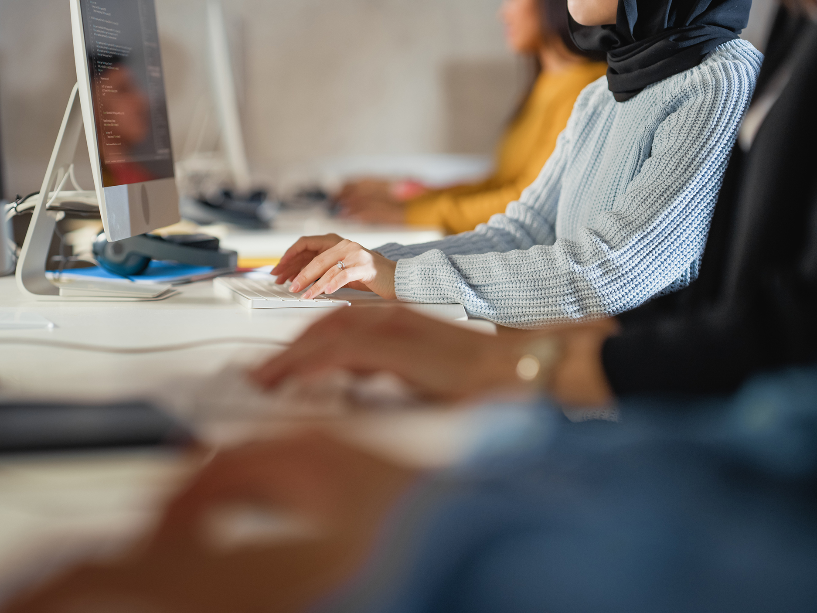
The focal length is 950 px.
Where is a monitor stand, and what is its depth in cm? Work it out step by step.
Position in the image: (47, 228)
Edge pixels: (75, 84), (75, 298)
Size in the image = 298 - 84 = 214 px
True size: about 26.8 cm
Distance from the camera = focal length * true size / size in the image = 950 * 26.8 / 214 = 119.0 cm
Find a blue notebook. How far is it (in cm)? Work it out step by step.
Position in the image: (146, 276)
Edge pixels: (46, 274), (214, 270)
Size in the image = sqrt((214 - 46)^2 + (274 - 270)^2) = 168 px
True size: about 23.6 cm
Distance from the camera = focal length * true size / size in the image = 950 * 23.6 / 168 = 133.5 cm
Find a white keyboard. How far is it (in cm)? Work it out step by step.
Position in the image: (267, 294)
Edge pixels: (215, 286), (349, 304)
Size in the image = sqrt((349 - 215)^2 + (304 - 286)^2) = 135 px
True size: about 16.4 cm
Distance from the camera = focal length * true size / size in the image = 950 * 16.4 / 135 = 115.4 cm
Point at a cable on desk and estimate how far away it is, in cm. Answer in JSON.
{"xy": [85, 346], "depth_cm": 90.6}
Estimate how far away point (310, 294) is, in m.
1.100
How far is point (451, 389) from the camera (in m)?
0.725
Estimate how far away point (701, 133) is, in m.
1.019
